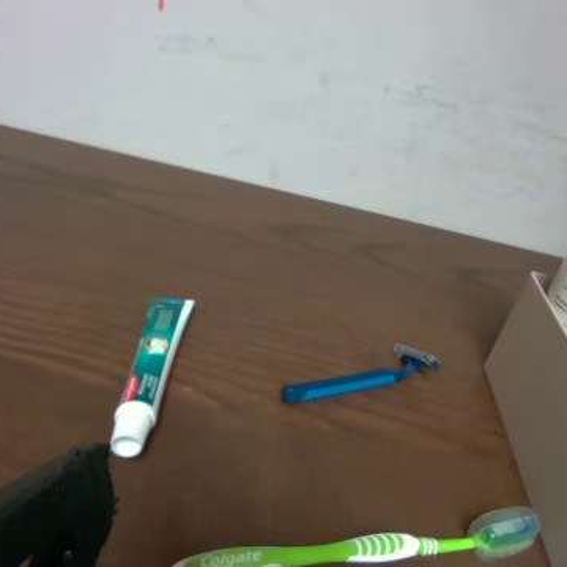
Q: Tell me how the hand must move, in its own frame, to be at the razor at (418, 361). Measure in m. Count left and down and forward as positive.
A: [-0.054, 0.151, 0.253]
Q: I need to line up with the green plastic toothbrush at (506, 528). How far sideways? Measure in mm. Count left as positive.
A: -84
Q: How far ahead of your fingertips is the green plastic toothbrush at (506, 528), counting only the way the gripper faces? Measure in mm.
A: 114
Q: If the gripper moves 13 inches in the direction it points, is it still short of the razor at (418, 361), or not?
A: No.
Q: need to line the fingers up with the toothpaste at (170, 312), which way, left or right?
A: left
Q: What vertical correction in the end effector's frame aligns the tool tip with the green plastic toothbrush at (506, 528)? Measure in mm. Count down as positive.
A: 161
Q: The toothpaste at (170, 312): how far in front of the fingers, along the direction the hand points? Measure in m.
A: 0.236
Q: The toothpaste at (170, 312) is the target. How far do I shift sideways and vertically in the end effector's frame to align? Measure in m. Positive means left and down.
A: [0.121, 0.099]
